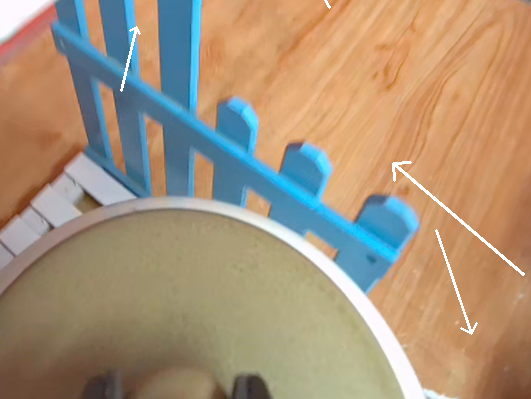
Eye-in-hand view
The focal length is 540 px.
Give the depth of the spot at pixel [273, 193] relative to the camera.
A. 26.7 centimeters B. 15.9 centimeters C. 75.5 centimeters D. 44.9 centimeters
A.
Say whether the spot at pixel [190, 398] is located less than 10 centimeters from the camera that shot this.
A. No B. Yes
B.
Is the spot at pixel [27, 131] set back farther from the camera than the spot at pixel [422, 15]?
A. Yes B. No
B.
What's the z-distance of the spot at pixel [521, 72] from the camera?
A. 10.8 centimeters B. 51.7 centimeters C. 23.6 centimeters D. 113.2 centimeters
B.
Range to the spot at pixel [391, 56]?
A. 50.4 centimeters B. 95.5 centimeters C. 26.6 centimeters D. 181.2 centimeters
A.
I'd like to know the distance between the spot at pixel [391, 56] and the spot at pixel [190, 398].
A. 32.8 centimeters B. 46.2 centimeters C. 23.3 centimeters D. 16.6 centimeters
B.
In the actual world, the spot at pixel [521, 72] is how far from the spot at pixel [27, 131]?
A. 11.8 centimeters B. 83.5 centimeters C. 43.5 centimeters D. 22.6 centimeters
C.
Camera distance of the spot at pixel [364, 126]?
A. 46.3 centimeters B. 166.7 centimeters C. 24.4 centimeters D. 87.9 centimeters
A.
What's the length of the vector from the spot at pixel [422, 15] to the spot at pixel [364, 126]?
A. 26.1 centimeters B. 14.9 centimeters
B.
